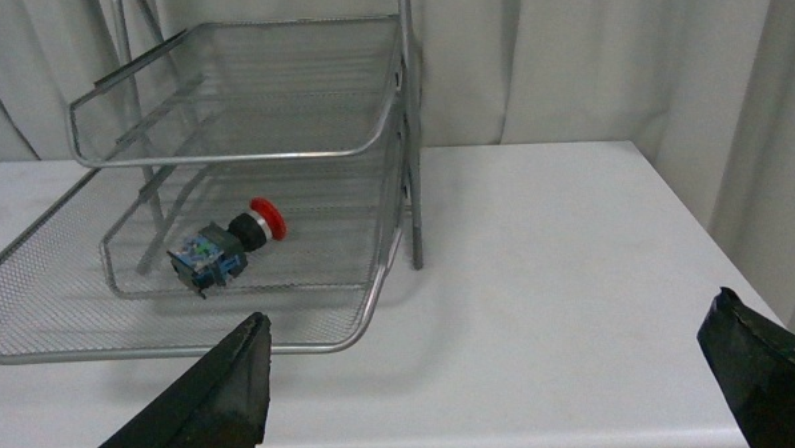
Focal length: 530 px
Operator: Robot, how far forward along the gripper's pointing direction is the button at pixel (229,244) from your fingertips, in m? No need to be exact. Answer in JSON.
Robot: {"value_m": 0.23}
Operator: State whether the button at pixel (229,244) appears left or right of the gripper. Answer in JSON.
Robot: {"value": "left"}
